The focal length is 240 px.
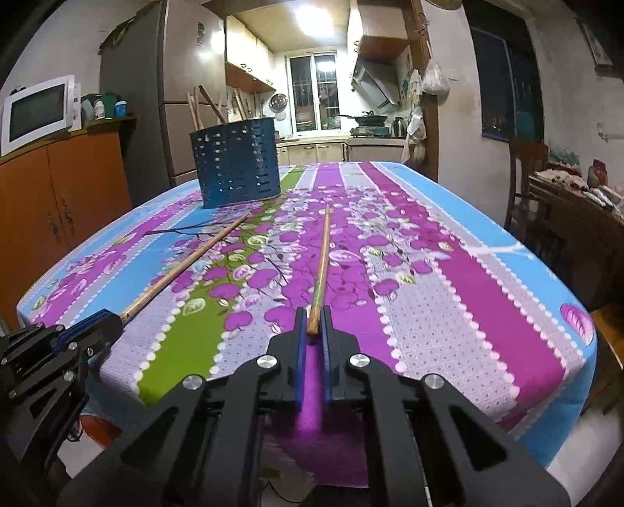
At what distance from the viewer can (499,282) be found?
150 millimetres

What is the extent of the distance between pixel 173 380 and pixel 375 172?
0.59m

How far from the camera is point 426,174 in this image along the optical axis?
146.4 cm

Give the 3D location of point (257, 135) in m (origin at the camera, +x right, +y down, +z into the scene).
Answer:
(-0.090, -0.195, 0.339)

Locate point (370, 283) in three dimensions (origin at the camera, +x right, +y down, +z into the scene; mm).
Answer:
(41, 19, 170)

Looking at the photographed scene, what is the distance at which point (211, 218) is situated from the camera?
33.9 centimetres

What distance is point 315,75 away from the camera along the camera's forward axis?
9.572 feet

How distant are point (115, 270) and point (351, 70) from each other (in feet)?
10.21

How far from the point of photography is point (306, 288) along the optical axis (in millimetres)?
172

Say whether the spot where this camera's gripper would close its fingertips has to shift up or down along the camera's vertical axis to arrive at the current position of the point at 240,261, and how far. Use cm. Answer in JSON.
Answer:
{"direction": "up", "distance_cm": 3.3}

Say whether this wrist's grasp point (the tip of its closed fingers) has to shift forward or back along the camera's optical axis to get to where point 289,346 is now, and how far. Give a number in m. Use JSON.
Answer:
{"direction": "back", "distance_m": 0.036}

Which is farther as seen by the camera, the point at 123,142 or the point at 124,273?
the point at 123,142

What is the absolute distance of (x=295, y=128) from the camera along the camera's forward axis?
3.34 m

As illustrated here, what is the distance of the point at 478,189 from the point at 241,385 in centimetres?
186.0

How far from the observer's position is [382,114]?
2397 mm

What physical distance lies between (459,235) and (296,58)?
400.7 cm

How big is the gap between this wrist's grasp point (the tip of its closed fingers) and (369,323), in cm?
3.3

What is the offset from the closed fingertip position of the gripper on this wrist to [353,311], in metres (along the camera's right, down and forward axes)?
(0.024, -0.003, 0.017)

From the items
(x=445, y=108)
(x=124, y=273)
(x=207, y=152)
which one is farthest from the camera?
(x=445, y=108)

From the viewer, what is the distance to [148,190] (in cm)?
93.2

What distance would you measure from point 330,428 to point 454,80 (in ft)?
5.92

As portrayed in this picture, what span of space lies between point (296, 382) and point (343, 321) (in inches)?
2.77

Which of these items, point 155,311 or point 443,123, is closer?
point 155,311

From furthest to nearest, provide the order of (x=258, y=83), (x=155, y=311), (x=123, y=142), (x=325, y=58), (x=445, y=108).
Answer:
1. (x=325, y=58)
2. (x=258, y=83)
3. (x=445, y=108)
4. (x=123, y=142)
5. (x=155, y=311)

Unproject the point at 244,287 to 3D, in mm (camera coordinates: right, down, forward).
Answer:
(-53, 23, 179)

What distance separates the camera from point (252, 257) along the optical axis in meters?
0.22

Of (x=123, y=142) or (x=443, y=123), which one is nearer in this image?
(x=123, y=142)
